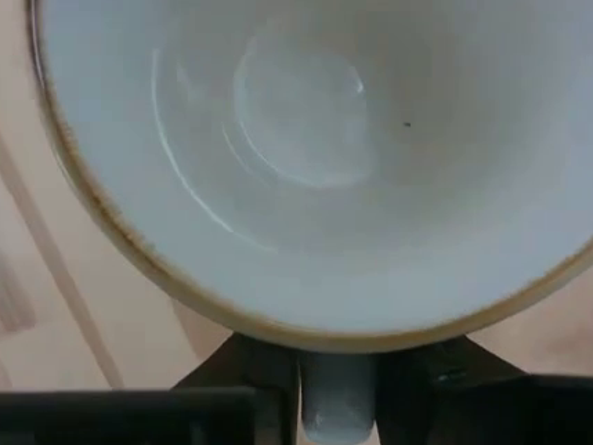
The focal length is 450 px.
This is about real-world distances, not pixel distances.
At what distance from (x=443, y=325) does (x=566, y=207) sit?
0.03m

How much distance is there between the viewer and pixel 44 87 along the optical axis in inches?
3.01

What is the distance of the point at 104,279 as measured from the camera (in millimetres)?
190

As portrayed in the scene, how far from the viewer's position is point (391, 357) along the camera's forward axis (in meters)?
0.08

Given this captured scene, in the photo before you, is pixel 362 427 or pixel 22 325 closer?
pixel 362 427

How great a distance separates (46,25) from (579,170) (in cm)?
9.9

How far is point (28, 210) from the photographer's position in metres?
0.19

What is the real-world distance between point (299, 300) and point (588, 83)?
69mm

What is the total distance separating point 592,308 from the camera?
18.8cm

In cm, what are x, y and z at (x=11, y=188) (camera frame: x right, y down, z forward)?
(-12.1, -1.4, 18.4)

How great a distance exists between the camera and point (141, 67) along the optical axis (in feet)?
0.29

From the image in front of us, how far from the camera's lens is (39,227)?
0.19 meters

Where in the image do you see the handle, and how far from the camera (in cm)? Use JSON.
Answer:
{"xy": [335, 390], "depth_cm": 8.9}

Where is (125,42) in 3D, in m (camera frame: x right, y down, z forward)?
(-0.033, -0.035, 0.085)

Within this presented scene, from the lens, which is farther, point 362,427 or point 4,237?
point 4,237

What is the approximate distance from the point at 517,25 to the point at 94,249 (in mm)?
171

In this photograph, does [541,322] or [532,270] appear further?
[541,322]

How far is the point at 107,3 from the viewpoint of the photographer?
0.08m
